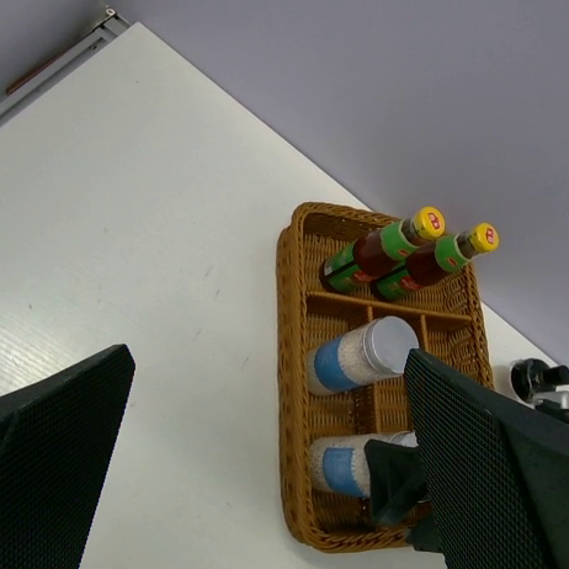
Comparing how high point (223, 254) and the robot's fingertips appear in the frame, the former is higher.
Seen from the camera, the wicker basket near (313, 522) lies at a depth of 47.0 centimeters.
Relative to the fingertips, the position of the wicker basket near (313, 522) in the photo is lower.
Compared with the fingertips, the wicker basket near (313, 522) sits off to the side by 3.3 centimeters to the right.
